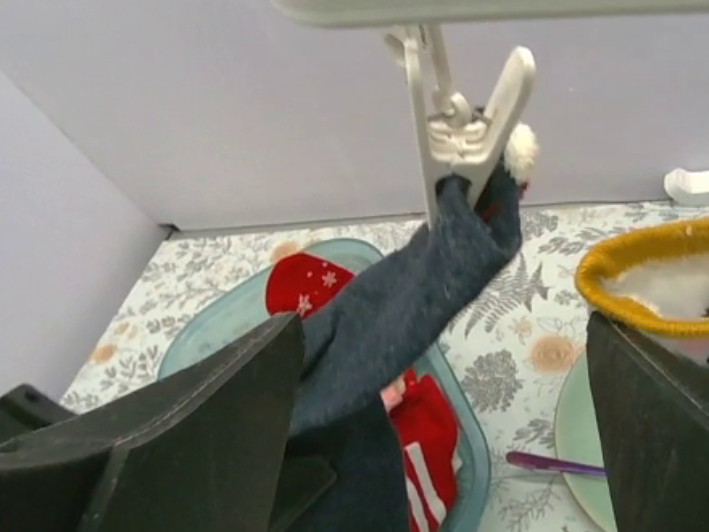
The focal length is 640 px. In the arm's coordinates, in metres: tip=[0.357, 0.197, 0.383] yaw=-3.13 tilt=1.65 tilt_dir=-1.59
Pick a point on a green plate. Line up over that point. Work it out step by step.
Green plate: at (579, 442)
Where the gripper would land: below the picture
Offset right in the picture: about -0.021 m
Offset up in the picture: about 0.145 m
Picture right, in the arm's axes = (cos(yaw), sin(yaw)) = (cos(-3.13), sin(-3.13)) = (-1.000, -0.012)
Picture up, in the arm's axes = (-sin(yaw), cos(yaw)) = (0.012, -1.000)
Move = offset right * picture right + offset up * picture up = -0.021 * (-1.000, -0.012) + 0.145 * (0.012, -1.000) = (0.023, -0.145) m
New position = tip + move = (0.357, 0.197) + (0.023, -0.145) = (0.380, 0.052) m
Distance to move = sqrt(0.023^2 + (-0.145)^2) = 0.147 m
Lined up to begin with (within 0.02 m)? 0.147 >= 0.02, so no
